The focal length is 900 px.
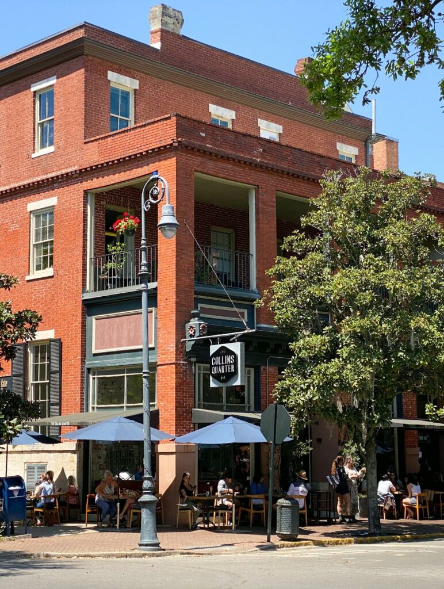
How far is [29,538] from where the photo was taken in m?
19.5

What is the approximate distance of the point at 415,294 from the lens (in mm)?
20797

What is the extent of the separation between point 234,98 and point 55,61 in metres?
7.34

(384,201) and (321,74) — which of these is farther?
(384,201)

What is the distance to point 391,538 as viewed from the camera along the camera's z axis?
20734 mm

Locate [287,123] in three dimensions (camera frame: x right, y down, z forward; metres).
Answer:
(2.55, -6.61, 34.97)

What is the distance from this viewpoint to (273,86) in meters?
35.2

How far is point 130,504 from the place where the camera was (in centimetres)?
2195

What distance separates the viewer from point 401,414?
30016 millimetres

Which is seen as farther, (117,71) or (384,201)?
(117,71)

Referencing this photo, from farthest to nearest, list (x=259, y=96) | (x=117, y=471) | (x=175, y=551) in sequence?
(x=259, y=96)
(x=117, y=471)
(x=175, y=551)

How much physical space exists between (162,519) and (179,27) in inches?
697

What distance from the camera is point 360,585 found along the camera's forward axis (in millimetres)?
12062

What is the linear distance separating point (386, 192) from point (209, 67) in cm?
1166

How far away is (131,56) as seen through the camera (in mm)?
28594

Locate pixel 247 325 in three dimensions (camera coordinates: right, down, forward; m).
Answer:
(0.72, 0.87, 25.52)

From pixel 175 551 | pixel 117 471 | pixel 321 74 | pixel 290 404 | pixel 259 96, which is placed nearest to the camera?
pixel 321 74

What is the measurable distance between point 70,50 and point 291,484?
577 inches

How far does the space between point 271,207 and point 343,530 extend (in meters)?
9.52

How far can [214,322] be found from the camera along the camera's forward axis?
24.6 meters

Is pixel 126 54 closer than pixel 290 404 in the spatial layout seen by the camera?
No

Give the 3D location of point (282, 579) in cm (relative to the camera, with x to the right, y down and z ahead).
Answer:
(86, 406, 1288)

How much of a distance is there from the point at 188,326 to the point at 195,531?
516 centimetres
